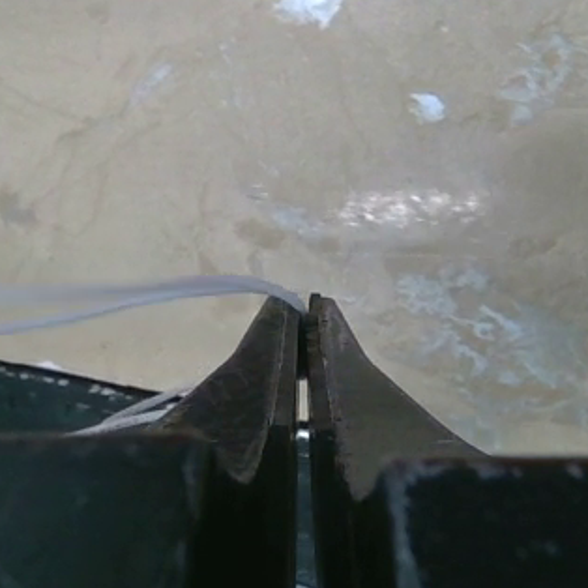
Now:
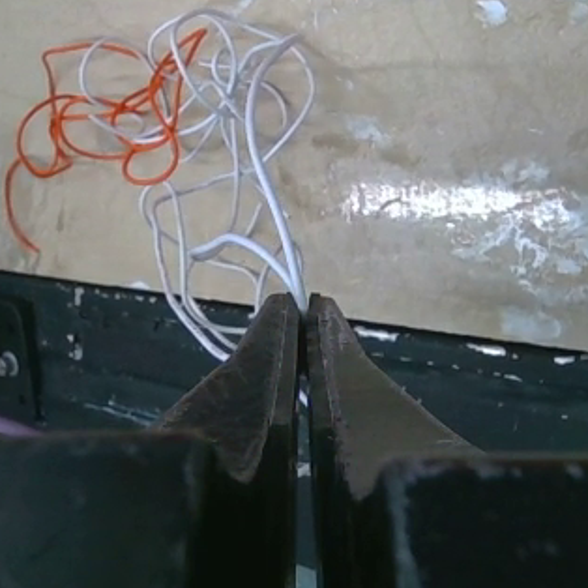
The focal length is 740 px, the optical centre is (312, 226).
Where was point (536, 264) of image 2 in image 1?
[475, 373]
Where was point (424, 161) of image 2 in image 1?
[355, 259]
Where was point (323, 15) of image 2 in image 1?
[245, 96]
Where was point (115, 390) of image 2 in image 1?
hidden
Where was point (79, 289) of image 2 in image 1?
out of view
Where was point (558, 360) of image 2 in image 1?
hidden
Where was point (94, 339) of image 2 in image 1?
out of view
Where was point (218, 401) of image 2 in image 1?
on the gripper
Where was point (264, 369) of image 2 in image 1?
on the gripper
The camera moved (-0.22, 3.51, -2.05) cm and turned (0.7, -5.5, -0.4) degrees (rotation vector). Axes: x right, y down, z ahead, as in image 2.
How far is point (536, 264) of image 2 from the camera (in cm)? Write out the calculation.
Match in image 1: (475, 373)
Lens distortion: small
Corrected for the turn = (475, 373) rotated by (-0.7, 5.5, 0.4) degrees = (551, 388)
Disparity in y = 388 − 264 = 124 px
Pixels from centre = 388 − 226 = 162 px
Depth = (focal length × move down − pixels from centre × move ahead) ÷ disparity = (740 × 3.51 − 162 × (-2.05)) ÷ 124 = (2597.4 − (-332.1)) ÷ 124 = 2929.5 ÷ 124 = 23.6 cm
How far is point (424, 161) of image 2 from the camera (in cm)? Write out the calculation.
Match in image 1: (355, 259)
Lens distortion: small
Corrected for the turn = (355, 259) rotated by (-0.7, 5.5, 0.4) degrees = (427, 269)
Disparity in y = 269 − 161 = 108 px
Pixels from centre = 269 − 226 = 43 px
Depth = (focal length × move down − pixels from centre × move ahead) ÷ disparity = (740 × 3.51 − 43 × (-2.05)) ÷ 108 = (2597.4 − (-88.15)) ÷ 108 = 2685.55 ÷ 108 = 24.9 cm
